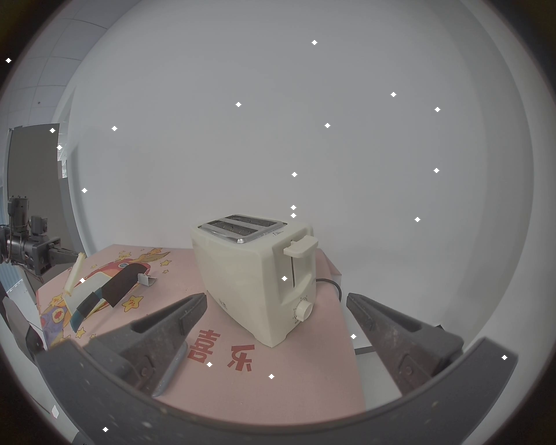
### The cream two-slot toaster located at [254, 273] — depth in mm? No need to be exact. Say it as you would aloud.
One hundred sixty-eight millimetres.

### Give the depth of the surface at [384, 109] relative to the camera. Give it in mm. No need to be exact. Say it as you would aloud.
Three hundred thirty-eight millimetres.

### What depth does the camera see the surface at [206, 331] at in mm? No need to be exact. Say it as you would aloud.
Two hundred twenty-seven millimetres.

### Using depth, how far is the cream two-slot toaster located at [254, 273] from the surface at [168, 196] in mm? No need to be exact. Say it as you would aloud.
Five hundred twenty-four millimetres.

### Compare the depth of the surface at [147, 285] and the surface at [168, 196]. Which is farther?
The surface at [168, 196].

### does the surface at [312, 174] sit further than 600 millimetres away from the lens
No.

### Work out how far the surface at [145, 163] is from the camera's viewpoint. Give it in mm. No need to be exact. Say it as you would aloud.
Four hundred seventy millimetres.

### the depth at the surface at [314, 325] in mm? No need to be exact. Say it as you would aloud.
Two hundred thirty-three millimetres.

